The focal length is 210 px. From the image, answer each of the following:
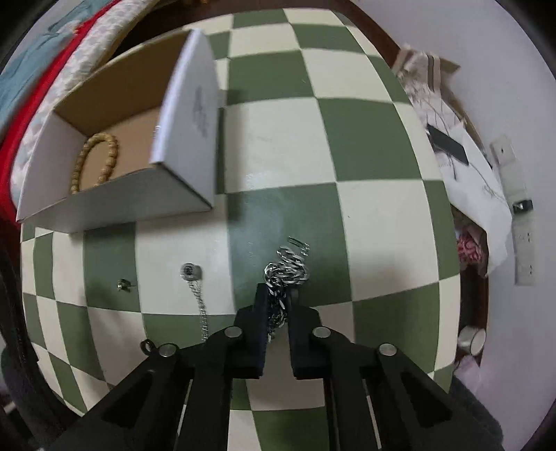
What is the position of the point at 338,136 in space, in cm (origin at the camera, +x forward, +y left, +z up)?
(14.6, -4.7, 7.5)

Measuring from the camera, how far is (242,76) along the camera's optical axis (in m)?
0.159

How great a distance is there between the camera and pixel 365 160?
0.143 metres

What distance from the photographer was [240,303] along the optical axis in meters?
0.132

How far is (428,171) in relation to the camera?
0.462ft

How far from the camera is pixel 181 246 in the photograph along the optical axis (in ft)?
0.454

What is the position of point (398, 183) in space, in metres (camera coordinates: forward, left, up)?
(0.140, -0.092, 0.040)

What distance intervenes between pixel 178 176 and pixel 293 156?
0.086 m

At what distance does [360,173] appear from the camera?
0.465 ft

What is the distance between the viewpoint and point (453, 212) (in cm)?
39.9

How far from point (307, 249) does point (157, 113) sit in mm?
183

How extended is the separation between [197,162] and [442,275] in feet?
0.623

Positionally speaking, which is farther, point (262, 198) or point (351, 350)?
point (262, 198)

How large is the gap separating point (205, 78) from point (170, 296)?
0.509 ft

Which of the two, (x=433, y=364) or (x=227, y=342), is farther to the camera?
(x=433, y=364)

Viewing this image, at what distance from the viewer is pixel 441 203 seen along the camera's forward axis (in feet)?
0.449

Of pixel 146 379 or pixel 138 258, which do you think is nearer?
pixel 146 379

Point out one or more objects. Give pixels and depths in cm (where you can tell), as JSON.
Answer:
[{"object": "small earring", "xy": [122, 285], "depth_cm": 13.2}, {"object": "thin silver necklace", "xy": [198, 295]}, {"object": "twisted silver chain", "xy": [287, 271]}]
